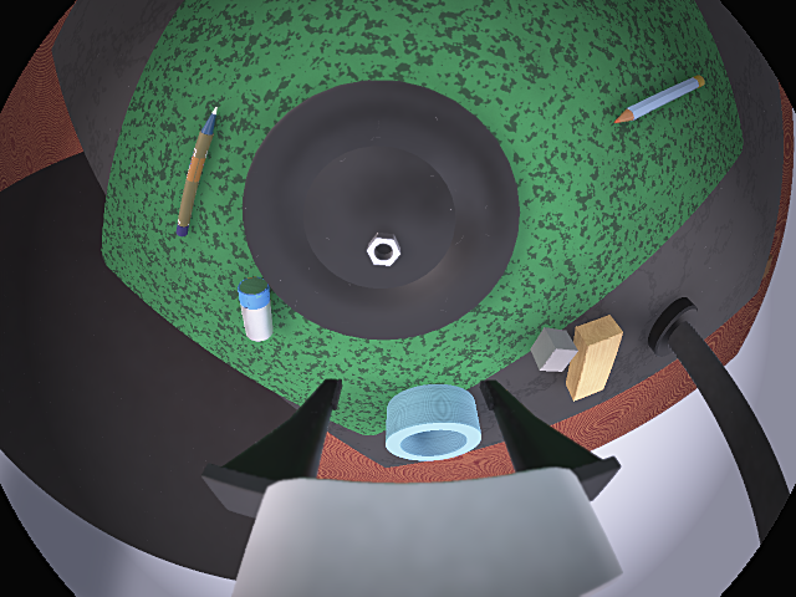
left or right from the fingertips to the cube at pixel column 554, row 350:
right
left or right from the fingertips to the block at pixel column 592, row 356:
right
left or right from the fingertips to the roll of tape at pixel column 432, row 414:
right
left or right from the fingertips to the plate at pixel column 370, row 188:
left
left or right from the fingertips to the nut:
left
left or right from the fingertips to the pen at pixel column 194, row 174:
left
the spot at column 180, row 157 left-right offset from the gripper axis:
left: 171 mm
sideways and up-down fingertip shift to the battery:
left: 116 mm, then up: 4 mm
